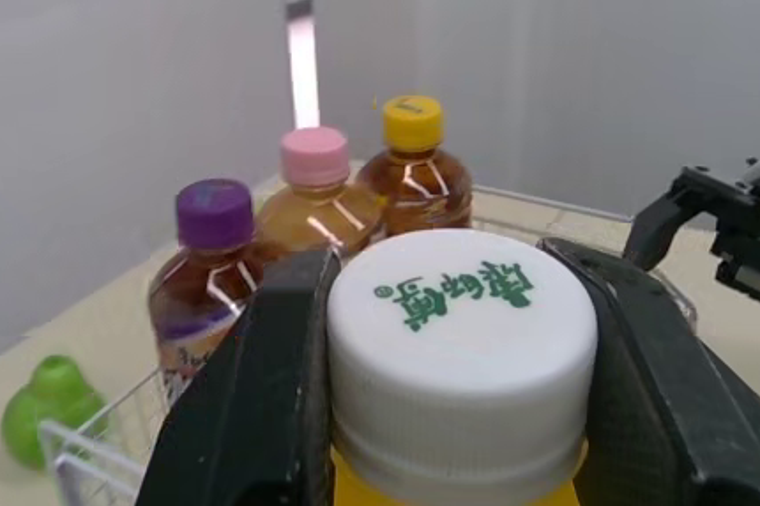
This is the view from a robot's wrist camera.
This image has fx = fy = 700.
Moving leftward in the image from the white cap at [460, 328], is the gripper heading toward or away from the purple cap at [212, 207]?
toward

Which should a helper touch first if told to work through the objects from right to left in this photo, the purple cap at [212, 207] or the white cap at [460, 328]?
the white cap

If a sonar at the camera pinged, whose echo would come back first, the white cap at [460, 328] or the purple cap at [212, 207]?
the white cap

